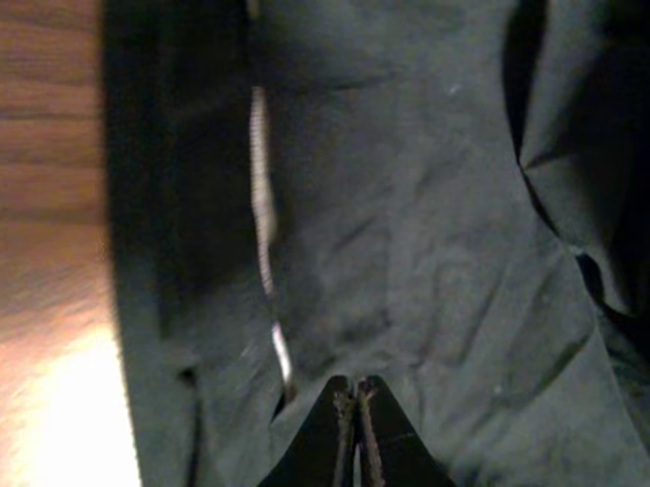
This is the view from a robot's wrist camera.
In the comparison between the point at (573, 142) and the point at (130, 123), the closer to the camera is the point at (130, 123).
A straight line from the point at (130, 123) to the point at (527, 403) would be 0.199 m long.
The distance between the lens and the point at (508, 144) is 0.183 m.
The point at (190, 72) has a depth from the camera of 0.130 m.
